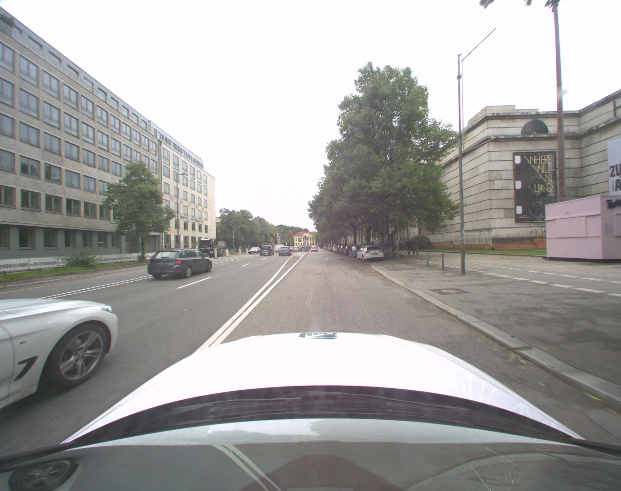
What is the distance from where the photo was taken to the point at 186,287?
28.9 ft

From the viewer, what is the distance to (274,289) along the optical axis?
8050 mm

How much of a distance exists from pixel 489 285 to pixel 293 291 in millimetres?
6170

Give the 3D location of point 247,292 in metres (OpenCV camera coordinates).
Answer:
(-2.19, 1.55, 7.56)

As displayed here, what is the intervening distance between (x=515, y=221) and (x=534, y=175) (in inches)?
221

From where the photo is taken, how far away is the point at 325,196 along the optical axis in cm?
1989

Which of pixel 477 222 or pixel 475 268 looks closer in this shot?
pixel 475 268

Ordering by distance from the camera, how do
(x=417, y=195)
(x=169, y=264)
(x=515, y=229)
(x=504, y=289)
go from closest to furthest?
(x=504, y=289), (x=169, y=264), (x=417, y=195), (x=515, y=229)

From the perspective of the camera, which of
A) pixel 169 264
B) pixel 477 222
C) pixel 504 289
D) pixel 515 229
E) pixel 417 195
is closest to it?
pixel 504 289

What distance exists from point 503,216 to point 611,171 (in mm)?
10257

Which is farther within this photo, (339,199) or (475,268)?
(339,199)

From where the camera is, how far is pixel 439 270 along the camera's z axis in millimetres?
11100

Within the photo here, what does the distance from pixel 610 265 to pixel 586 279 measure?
12.9 feet

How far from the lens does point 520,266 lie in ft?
35.3

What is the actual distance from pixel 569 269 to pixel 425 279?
5886mm

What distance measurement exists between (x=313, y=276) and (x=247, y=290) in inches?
164

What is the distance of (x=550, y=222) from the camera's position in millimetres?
13019

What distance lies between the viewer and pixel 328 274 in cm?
1197

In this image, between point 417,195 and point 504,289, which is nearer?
point 504,289

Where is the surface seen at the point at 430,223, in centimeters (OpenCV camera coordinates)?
(1011, -177, 2029)

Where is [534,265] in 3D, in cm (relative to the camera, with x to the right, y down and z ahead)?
(1038, 98, 1095)

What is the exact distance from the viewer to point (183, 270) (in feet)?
35.4

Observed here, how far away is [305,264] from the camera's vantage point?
59.5 ft
